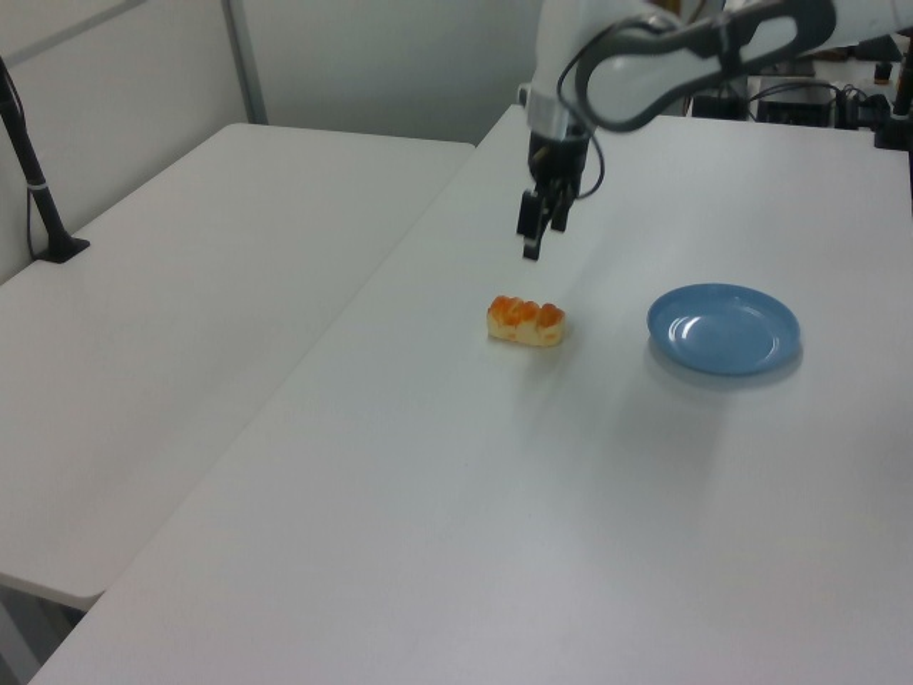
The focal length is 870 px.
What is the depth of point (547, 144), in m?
1.08
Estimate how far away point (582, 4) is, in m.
0.96
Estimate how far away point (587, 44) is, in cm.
98.7
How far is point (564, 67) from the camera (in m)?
1.00
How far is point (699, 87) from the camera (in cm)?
88.9
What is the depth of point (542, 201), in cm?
108.6
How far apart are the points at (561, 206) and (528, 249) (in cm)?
10.2
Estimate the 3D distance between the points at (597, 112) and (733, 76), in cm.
14.2
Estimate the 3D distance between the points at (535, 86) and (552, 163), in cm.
9.6
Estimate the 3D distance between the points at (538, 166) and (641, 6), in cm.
22.1
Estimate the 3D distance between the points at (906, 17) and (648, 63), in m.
0.24
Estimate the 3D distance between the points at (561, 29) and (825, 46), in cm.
28.2
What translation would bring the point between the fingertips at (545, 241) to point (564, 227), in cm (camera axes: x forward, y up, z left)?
2.5, 2.3, -2.9
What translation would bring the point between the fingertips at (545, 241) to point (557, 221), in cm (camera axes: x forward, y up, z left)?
2.6, 3.1, -1.9
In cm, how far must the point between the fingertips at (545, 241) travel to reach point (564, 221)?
4.6
